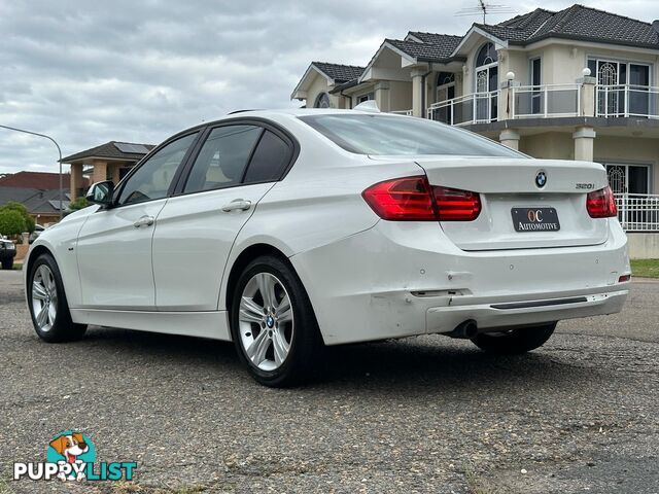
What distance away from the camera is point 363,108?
5762 mm

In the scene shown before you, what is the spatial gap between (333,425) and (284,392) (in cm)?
72

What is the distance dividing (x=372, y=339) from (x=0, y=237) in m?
27.2

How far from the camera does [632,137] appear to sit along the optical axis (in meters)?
28.0

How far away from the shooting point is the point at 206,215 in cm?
513

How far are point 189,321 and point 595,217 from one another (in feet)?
8.01

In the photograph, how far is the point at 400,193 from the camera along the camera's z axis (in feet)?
13.5

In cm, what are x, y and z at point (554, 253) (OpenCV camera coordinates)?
(115, 3, 441)

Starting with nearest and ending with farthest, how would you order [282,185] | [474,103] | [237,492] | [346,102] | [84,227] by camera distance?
[237,492] → [282,185] → [84,227] → [474,103] → [346,102]

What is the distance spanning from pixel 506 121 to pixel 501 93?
0.97 metres

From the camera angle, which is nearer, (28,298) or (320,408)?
(320,408)

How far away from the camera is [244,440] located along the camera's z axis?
363 centimetres

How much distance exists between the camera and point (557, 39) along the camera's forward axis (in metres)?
26.2

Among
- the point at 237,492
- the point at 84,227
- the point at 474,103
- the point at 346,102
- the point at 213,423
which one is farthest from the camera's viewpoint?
the point at 346,102

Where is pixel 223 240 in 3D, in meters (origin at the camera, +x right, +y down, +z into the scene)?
(-0.60, -0.04, 4.91)

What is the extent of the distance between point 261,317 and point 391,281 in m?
0.95

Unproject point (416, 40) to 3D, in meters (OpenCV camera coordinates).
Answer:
(3.34, -7.92, 33.19)

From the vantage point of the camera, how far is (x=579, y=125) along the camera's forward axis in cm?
2544

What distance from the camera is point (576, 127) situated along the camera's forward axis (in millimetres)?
25672

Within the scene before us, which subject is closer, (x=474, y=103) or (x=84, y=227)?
(x=84, y=227)

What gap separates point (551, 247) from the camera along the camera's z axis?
4.45m

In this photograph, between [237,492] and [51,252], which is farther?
[51,252]

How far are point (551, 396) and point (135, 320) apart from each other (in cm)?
285
